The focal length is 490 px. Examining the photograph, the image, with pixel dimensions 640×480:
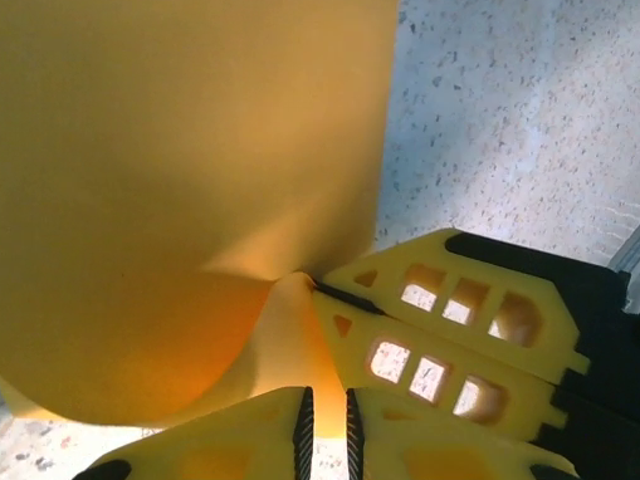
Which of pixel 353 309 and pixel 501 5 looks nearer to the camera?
pixel 353 309

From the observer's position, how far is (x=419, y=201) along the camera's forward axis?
0.160 metres

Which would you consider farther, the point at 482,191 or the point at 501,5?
the point at 482,191

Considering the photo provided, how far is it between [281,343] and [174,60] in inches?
2.97

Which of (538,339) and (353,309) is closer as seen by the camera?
(538,339)

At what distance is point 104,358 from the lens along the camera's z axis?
0.096 metres

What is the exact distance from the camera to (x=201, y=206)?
0.327ft

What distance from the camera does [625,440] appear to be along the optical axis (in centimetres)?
8.8

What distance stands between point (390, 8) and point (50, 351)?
0.104m

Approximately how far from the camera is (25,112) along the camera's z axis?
7.1cm

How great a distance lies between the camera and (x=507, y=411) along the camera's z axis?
0.098m

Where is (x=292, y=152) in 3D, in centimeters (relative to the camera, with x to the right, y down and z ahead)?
(-0.6, -2.0, 11.2)

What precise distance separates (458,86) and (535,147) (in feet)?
0.260

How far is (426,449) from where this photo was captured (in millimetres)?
69

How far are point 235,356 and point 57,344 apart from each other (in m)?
0.045

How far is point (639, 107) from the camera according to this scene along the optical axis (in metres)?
0.310

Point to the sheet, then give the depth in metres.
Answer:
(174,120), 0.088 metres

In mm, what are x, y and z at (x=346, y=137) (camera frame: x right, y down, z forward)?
(7, -26, 123)
